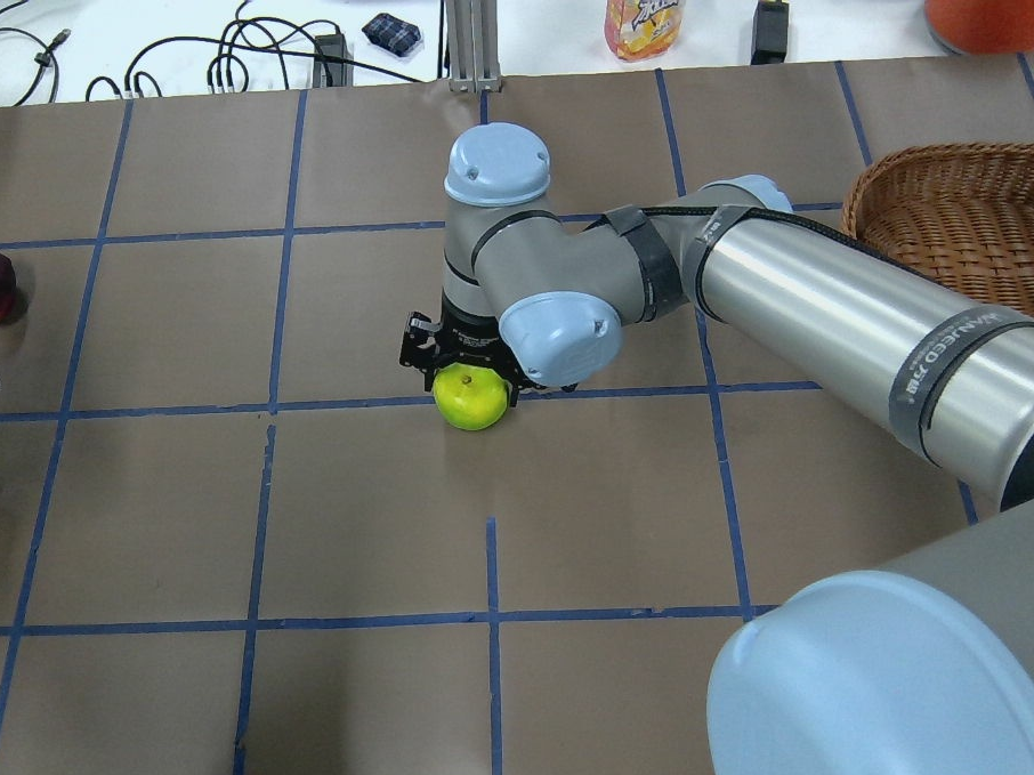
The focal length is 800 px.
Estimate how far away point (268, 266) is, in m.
0.977
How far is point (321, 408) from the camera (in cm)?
89.4
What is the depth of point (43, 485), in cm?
87.0
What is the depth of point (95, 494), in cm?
86.5
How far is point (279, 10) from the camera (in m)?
1.282
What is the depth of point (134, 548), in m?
0.833
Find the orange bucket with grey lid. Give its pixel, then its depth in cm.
(987, 27), 109.5 cm
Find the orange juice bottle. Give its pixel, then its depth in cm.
(636, 30), 114.6 cm
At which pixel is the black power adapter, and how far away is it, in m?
(770, 19), 1.174 m
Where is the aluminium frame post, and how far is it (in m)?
(473, 42), 0.996 m
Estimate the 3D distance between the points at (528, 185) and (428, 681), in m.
0.472
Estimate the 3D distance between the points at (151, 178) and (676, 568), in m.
0.813
